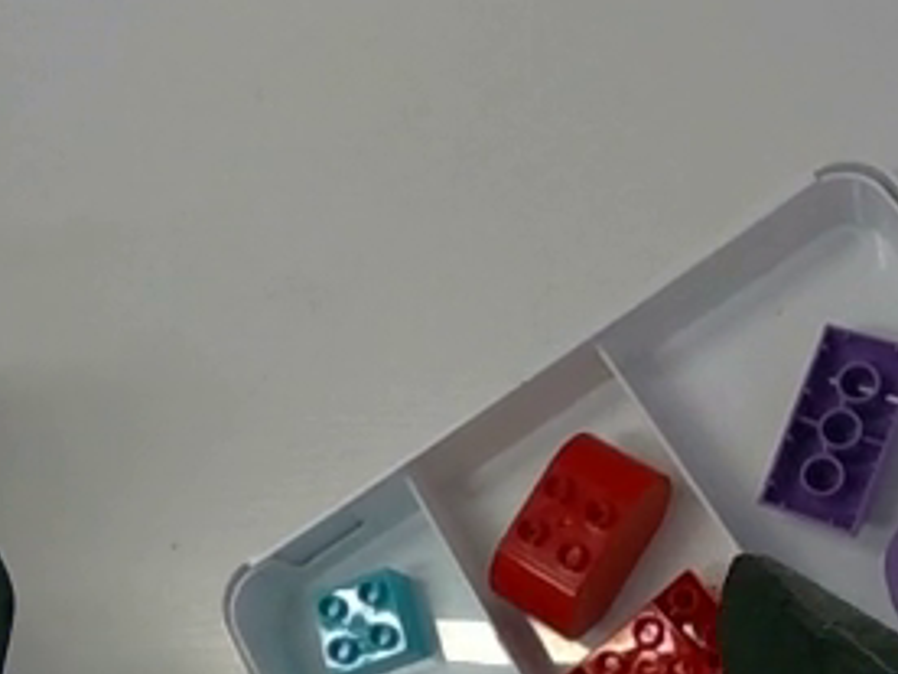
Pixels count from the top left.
> If something is placed just left of the small teal brick located at [372, 620] in the picture, is it on the side of the small teal brick located at [372, 620] that faces the purple rectangular brick located at [837, 441]?
no
> Splitting the image with a vertical line between the purple rectangular brick located at [837, 441] and the small teal brick located at [372, 620], is the purple rectangular brick located at [837, 441] in the right or left part?
right
> Measuring in pixels up from the bottom edge of the photo, is the purple rectangular brick located at [837, 441] at a greater height than the small teal brick located at [372, 620]?
yes
